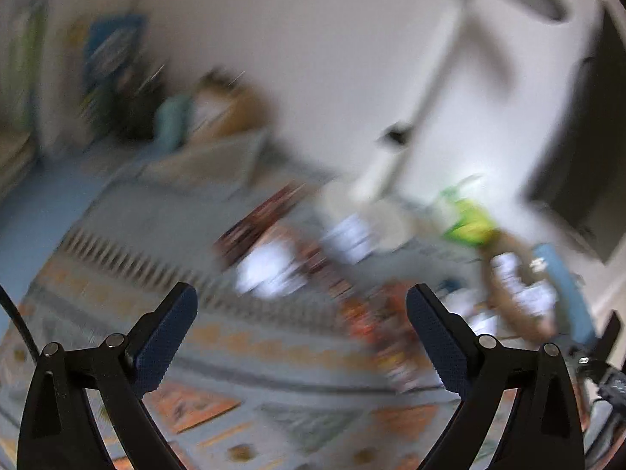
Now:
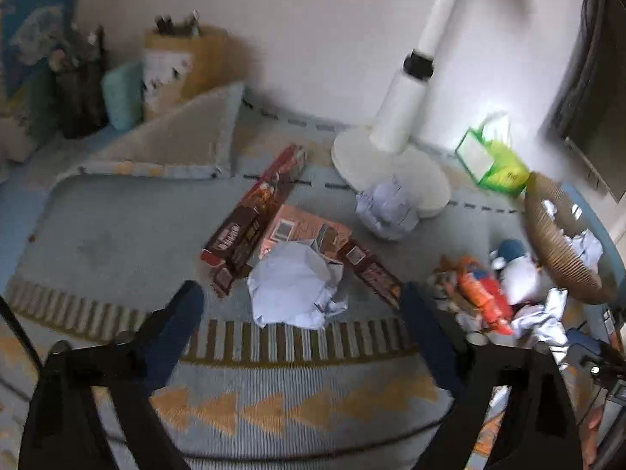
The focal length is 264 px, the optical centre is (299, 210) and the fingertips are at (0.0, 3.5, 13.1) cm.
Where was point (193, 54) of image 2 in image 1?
[230, 105]
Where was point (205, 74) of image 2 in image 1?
[237, 120]
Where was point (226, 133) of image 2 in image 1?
[246, 168]
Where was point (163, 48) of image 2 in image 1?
[209, 96]
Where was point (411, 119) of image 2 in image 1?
[387, 177]
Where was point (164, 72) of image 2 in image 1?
[206, 114]
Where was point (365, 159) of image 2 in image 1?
[343, 203]
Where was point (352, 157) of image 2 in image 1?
[333, 200]
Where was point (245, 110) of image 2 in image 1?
[263, 152]
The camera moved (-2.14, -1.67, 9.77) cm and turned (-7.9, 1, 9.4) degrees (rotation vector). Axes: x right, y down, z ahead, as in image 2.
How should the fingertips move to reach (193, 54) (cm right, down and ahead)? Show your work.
In image 1: (230, 105)
Lens distortion: too large to triangulate
Depth ≈ 20.1 cm
Right of the camera ≈ -10.0 cm
Down from the camera ≈ -14.6 cm
From the fingertips = (right, down, depth) − fingertips = (-10.0, -14.6, 20.1) − (0.0, 3.5, 13.1) = (-10.0, -18.1, 7.0) cm
Would closing now pinch that exact spot? no
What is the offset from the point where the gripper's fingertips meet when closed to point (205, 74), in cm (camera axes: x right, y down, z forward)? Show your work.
In image 1: (237, 120)
Lens distortion: too large to triangulate
Depth ≈ 22.7 cm
Right of the camera ≈ -9.4 cm
Down from the camera ≈ -13.7 cm
From the fingertips = (right, down, depth) − fingertips = (-9.4, -13.7, 22.7) − (0.0, 3.5, 13.1) = (-9.4, -17.2, 9.6) cm
Would closing now pinch that exact spot? no
